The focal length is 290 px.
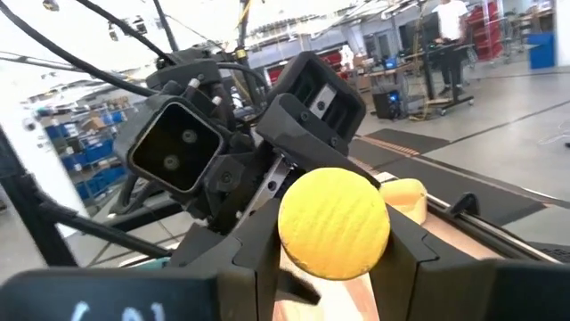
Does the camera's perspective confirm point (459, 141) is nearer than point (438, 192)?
No

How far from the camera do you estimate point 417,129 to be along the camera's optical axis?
3981 mm

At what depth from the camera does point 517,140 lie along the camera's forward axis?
276.5cm

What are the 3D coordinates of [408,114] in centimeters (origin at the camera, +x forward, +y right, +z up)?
(478.4, 198.5, 79.1)

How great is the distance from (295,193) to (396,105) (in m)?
5.212

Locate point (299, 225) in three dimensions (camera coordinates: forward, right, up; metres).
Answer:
(0.078, 0.003, -0.017)

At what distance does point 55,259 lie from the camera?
1.761ft

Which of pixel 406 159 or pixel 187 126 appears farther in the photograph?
pixel 406 159

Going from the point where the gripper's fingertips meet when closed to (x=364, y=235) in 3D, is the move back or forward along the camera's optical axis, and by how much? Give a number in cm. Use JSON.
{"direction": "back", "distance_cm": 3.2}

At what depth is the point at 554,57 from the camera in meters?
4.496

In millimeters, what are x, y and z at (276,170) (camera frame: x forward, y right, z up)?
(175, -8, -5)

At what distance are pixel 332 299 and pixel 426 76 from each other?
4.882 metres

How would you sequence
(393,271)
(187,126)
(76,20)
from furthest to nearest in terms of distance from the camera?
(76,20), (187,126), (393,271)

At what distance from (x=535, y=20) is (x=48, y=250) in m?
6.450

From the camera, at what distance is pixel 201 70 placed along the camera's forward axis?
0.229m

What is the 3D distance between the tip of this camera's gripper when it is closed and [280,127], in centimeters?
5.9

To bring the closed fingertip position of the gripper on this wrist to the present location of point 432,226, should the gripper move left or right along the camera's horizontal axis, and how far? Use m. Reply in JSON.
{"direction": "right", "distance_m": 0.030}

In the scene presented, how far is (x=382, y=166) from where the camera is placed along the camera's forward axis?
312.3 cm

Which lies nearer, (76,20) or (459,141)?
(459,141)

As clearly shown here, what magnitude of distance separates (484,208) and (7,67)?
5208 mm

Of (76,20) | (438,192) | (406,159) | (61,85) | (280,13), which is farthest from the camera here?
(280,13)

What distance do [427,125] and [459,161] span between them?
4.954ft

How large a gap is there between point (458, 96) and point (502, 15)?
171.7cm

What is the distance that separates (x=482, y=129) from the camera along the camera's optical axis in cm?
326.3

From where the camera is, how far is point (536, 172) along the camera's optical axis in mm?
2145

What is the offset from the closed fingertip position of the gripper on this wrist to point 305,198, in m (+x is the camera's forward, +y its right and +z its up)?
(-0.029, -0.006, 0.008)

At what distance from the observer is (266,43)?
4670 mm
